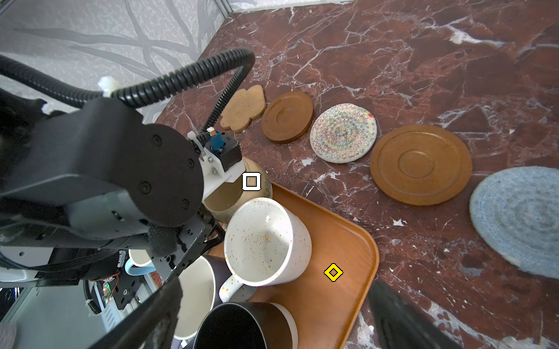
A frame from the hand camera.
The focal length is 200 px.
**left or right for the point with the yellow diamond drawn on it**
right

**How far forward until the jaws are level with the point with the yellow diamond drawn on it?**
0.116 m

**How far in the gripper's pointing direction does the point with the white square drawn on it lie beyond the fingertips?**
0.164 m

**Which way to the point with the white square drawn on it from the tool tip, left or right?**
left

